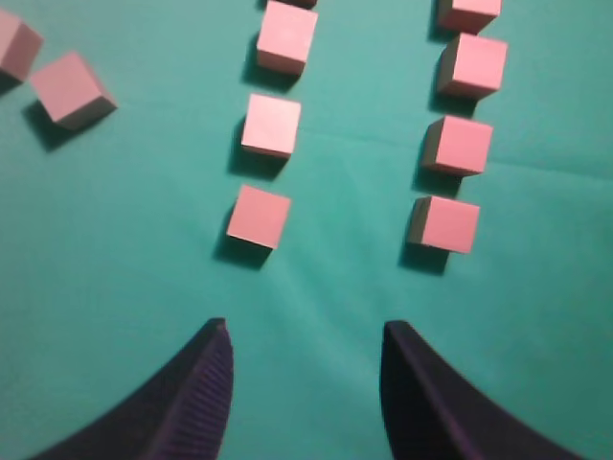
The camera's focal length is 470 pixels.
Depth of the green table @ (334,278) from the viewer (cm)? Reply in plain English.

The range from the camera to the green table @ (334,278) is 29.2 centimetres.

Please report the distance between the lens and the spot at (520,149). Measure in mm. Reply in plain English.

From where the picture was taken, the spot at (520,149) is about 303 millimetres away.

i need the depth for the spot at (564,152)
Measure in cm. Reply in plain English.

From the viewpoint of this photo, the spot at (564,152) is 30.5 centimetres away.

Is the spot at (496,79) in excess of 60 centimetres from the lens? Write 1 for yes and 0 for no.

0

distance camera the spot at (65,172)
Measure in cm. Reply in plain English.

The spot at (65,172) is at a depth of 28.1 centimetres.

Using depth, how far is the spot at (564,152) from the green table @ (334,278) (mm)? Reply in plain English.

The distance separating the spot at (564,152) and the green table @ (334,278) is roughly 169 millimetres.

